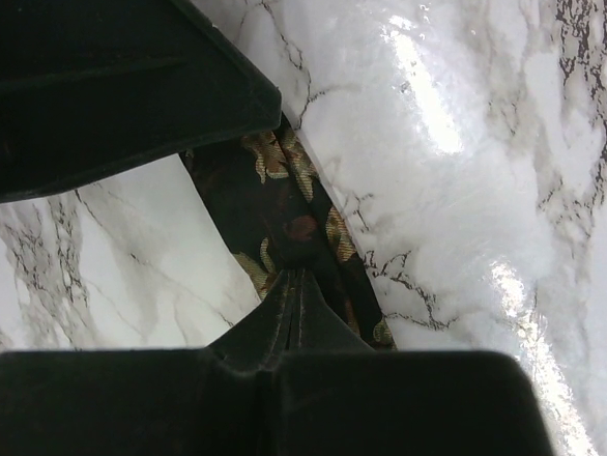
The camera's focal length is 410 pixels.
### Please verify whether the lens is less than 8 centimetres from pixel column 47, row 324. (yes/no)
no

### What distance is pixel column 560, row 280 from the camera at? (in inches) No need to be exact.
5 inches

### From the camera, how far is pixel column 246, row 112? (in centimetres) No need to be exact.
12 centimetres

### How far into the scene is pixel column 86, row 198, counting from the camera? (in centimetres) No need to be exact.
18 centimetres

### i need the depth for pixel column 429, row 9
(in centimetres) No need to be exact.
13 centimetres

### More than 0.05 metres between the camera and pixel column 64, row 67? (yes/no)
yes

